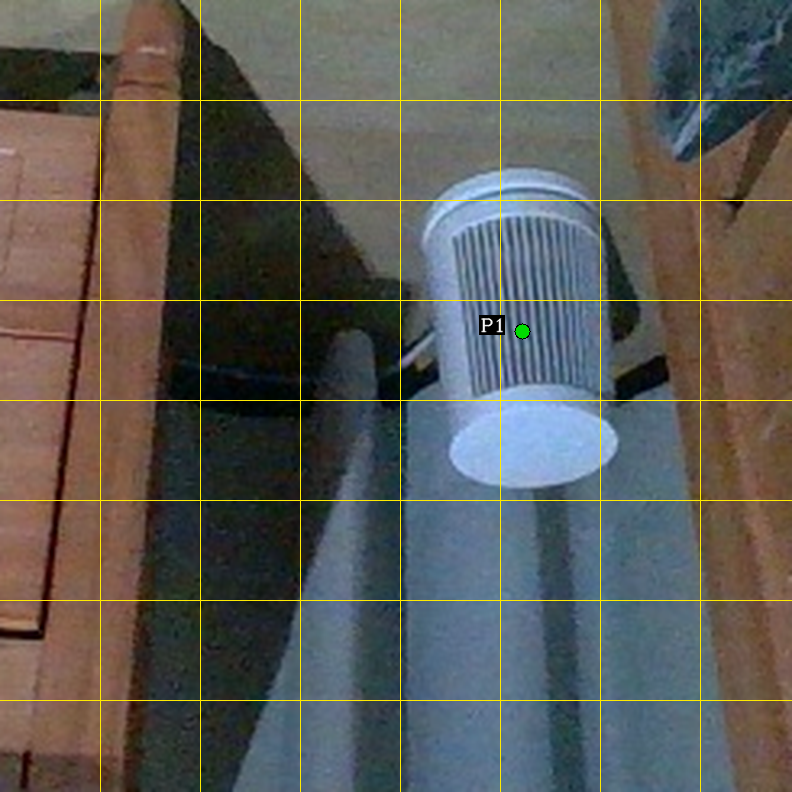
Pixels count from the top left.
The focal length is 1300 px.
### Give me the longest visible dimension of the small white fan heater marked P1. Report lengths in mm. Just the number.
224

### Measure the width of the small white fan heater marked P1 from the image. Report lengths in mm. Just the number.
127

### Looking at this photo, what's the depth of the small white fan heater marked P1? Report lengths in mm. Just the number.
865

